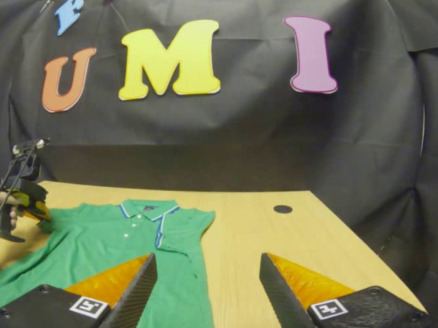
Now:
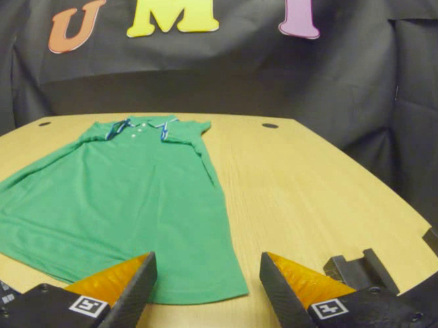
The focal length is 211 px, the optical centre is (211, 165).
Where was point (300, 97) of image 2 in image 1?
[318, 166]
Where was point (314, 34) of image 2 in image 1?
[332, 87]
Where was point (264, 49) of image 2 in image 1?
[275, 113]
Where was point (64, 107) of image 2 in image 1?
[63, 175]
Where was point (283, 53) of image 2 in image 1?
[297, 116]
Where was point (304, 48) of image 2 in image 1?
[320, 105]
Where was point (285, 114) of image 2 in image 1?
[300, 187]
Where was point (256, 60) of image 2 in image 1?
[266, 128]
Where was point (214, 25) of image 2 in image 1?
[215, 85]
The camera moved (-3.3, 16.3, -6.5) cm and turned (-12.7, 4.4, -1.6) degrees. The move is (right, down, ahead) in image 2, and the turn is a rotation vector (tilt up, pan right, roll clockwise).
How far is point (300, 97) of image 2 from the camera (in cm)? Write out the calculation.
Same point in image 1: (318, 166)
Lens distortion: too large to triangulate
Depth ~ 70.3 cm
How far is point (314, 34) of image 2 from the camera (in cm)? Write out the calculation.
Same point in image 1: (332, 87)
Lens distortion: too large to triangulate
Depth ~ 54.5 cm
